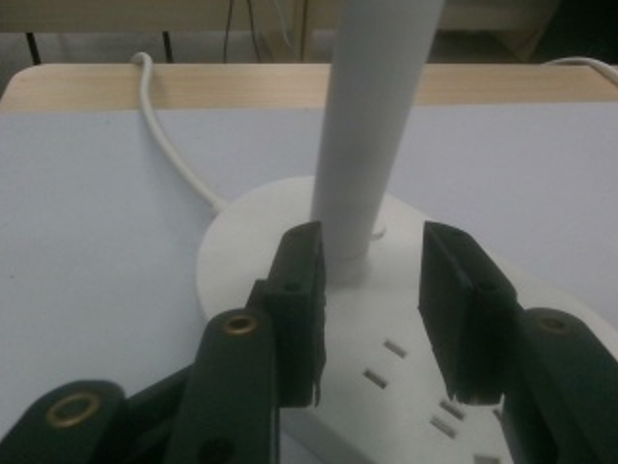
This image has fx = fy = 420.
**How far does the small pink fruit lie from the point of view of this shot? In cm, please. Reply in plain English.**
I can't spot any small pink fruit.

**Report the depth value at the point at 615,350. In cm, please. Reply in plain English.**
Roughly 13.6 cm from the viewpoint.

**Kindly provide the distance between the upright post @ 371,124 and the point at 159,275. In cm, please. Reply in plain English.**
They're about 12.2 cm apart.

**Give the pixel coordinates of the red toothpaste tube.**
There isn't a red toothpaste tube in this view.

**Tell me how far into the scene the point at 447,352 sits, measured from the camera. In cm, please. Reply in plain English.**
8.6 cm or so.

